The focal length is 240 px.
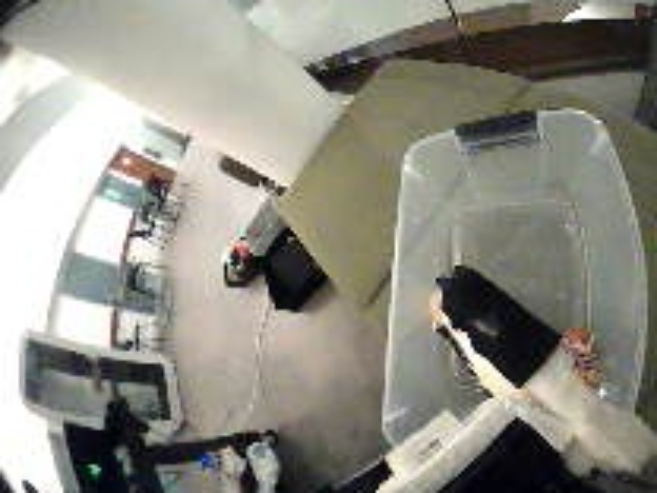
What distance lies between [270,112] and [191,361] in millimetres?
2776

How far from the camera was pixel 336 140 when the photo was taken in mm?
826

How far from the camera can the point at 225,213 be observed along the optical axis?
2.761 meters

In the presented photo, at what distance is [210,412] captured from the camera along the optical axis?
1930 millimetres

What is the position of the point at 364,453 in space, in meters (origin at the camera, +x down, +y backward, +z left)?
(0.968, -0.879, -0.123)

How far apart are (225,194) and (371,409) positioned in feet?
9.459

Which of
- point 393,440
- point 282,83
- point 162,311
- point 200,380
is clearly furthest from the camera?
point 162,311

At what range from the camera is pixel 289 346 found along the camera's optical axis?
4.526 ft

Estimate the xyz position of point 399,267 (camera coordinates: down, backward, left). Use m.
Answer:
(0.029, -0.322, -0.098)

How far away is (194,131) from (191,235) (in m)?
3.189

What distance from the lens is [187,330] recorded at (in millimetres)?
2698

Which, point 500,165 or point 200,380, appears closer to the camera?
point 500,165

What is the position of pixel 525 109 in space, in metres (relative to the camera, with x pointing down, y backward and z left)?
(-0.328, -0.379, -0.440)

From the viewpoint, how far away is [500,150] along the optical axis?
290 mm

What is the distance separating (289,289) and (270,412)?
831 millimetres

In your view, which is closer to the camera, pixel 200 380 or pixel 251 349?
pixel 251 349

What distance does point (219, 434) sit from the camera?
1.746 metres

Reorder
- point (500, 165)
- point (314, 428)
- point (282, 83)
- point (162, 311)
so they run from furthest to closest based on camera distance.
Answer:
point (162, 311) > point (314, 428) > point (282, 83) > point (500, 165)

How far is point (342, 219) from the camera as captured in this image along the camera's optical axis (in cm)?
68.9

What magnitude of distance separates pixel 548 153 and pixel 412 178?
22.5cm

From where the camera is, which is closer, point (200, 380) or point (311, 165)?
point (311, 165)

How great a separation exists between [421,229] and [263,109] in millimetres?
832

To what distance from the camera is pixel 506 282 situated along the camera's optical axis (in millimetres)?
343
